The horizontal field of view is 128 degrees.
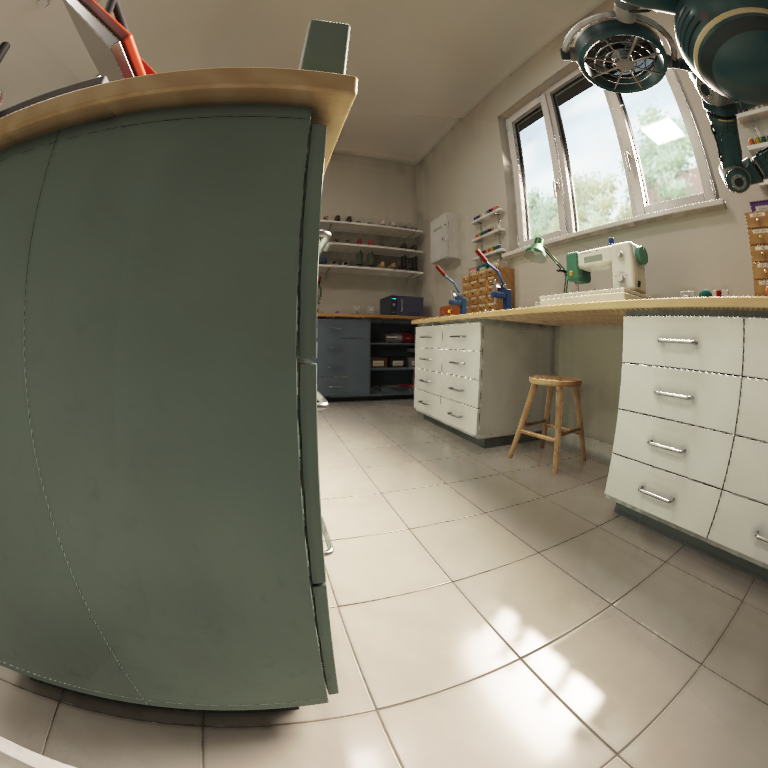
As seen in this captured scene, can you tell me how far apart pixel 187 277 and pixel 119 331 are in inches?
3.15

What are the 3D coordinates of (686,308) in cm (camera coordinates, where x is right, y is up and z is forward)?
(88.8, 22.2, 71.4)

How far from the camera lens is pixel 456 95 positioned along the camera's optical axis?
2338mm

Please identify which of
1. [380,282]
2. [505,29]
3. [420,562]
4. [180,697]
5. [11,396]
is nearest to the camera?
[11,396]

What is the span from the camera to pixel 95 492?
0.791 ft

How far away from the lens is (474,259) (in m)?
2.730

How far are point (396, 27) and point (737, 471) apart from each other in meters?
3.100

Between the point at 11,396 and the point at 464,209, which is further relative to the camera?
the point at 464,209

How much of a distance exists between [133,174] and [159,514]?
32.7 centimetres

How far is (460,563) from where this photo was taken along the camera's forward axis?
33.96 inches

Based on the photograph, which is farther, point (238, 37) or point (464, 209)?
point (464, 209)

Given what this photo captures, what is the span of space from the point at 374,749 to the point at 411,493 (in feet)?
3.441

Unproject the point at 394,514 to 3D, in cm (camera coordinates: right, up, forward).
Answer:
(3.8, -46.7, 116.9)

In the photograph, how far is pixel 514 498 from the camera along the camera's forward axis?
1.266 meters

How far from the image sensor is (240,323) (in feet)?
0.902

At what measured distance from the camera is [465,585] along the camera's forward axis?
2.503 feet

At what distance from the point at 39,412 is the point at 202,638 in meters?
0.309

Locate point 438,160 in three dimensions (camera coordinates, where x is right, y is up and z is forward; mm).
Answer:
(615, 2522, 3277)

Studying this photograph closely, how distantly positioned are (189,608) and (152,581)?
52 millimetres

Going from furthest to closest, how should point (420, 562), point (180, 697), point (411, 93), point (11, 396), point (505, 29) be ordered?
1. point (411, 93)
2. point (505, 29)
3. point (420, 562)
4. point (180, 697)
5. point (11, 396)

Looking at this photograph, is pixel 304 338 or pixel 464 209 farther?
pixel 464 209

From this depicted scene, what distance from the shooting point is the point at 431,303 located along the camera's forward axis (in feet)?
12.085

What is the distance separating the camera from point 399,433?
228.7cm
